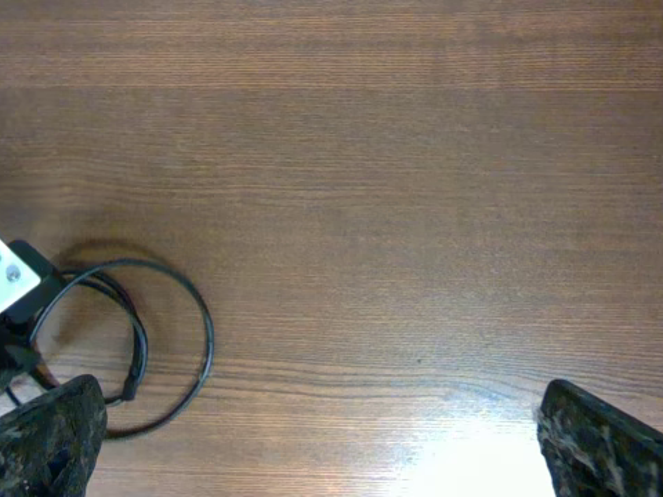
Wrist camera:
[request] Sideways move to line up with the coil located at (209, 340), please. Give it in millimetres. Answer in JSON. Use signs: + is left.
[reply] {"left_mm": 100}
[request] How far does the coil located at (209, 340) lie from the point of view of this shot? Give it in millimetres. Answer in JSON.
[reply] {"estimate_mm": 397}
